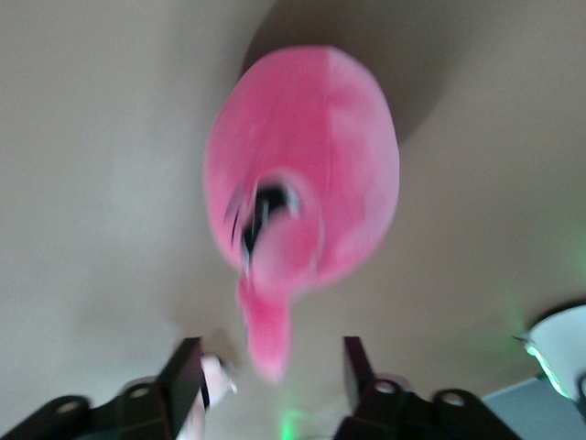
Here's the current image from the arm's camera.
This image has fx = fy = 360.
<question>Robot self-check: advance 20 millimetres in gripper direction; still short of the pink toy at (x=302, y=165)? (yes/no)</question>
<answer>yes</answer>
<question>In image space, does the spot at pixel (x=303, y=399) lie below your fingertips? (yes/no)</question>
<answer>Yes.</answer>
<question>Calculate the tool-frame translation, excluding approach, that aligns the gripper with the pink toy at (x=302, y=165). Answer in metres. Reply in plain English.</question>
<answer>To center the pink toy at (x=302, y=165) on the tool axis, the gripper moves 0.015 metres right and 0.086 metres up.</answer>
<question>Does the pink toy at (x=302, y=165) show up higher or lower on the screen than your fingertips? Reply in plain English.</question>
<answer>The pink toy at (x=302, y=165) is higher in the image.</answer>
